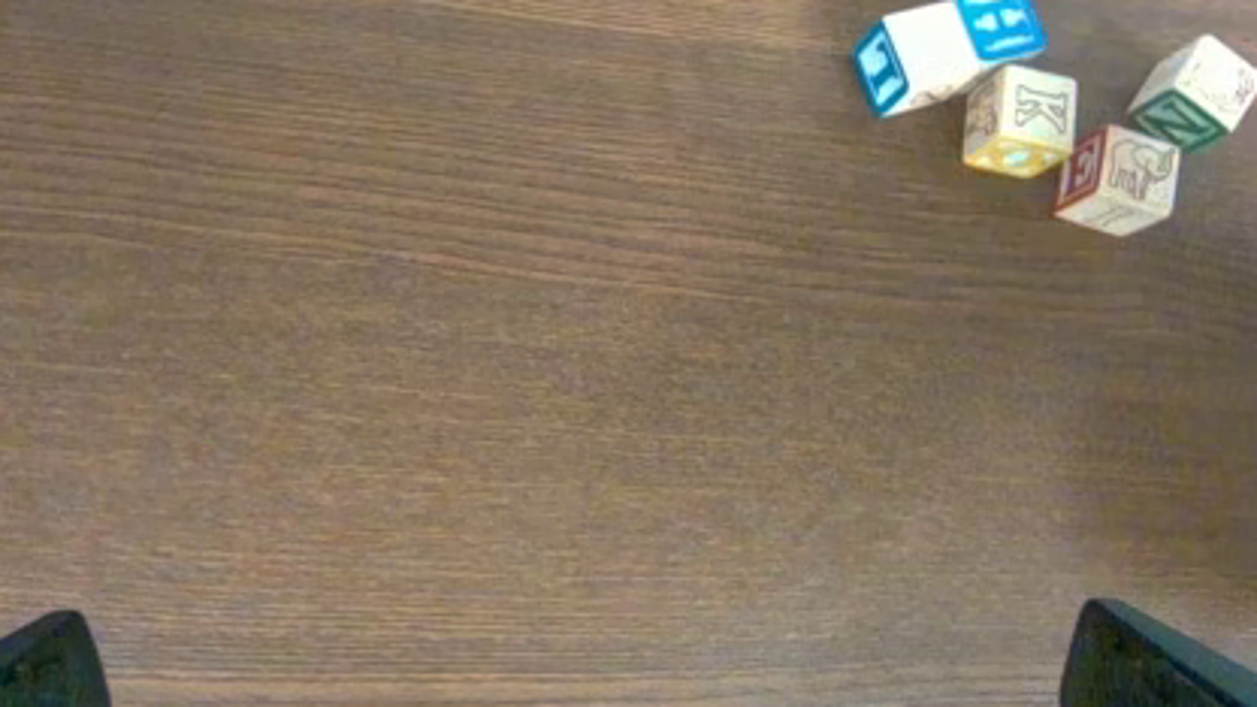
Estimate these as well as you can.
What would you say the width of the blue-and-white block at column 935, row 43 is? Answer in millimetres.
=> 35 mm
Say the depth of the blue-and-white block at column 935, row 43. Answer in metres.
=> 0.371 m
